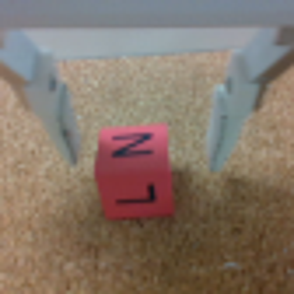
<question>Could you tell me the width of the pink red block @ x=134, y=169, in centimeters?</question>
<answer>~3.3 cm</answer>
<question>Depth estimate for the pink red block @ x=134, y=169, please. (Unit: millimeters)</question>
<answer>~166 mm</answer>
